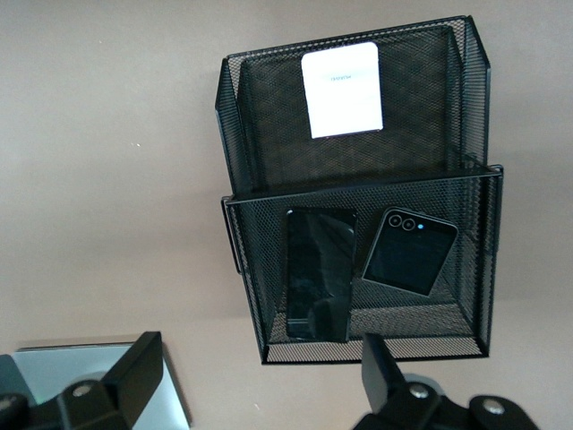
To fit around the pale lavender-white phone at (342, 89), the fingers should spread 73mm.
The span of the small squarish black phone at (409, 253) from edge to edge is 68mm.
The distance of the small squarish black phone at (409, 253) from the long slim black phone at (319, 273) is about 94mm.
